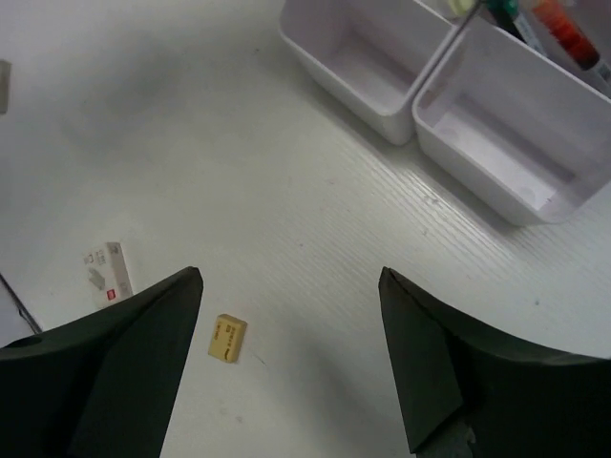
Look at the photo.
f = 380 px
(1) Please report the distance between the lens and the white eraser at (x=108, y=270). Report lengths in centimeters.
Solution: 32.9 centimeters
(2) how wide would u say the tan eraser at (x=227, y=338) is
Report lengths in centimeters.
Solution: 2.4 centimeters
(3) How long would the tan eraser at (x=227, y=338) be if I held it up to a ruler, in centimeters?
Solution: 3.5 centimeters
(4) Which is the more faraway one, the tan eraser at (x=227, y=338) or the bins?
Solution: The tan eraser
